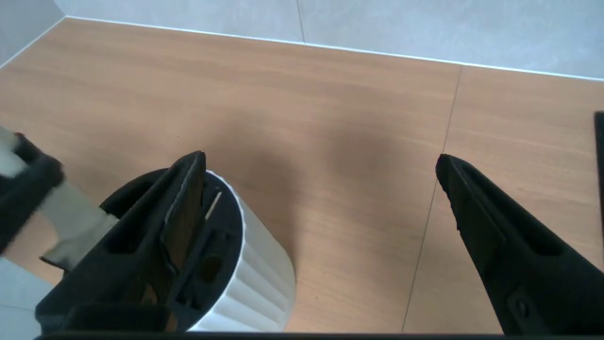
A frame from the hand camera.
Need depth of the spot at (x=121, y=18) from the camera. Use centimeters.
roughly 82.6 centimeters
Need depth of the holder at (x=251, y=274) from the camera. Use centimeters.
roughly 24.4 centimeters
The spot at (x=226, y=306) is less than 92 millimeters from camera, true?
no
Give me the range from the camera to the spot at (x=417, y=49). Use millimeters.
roughly 568 millimeters
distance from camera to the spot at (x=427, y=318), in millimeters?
roughly 356 millimeters
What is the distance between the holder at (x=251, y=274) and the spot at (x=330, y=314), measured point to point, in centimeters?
roughly 17.8 centimeters
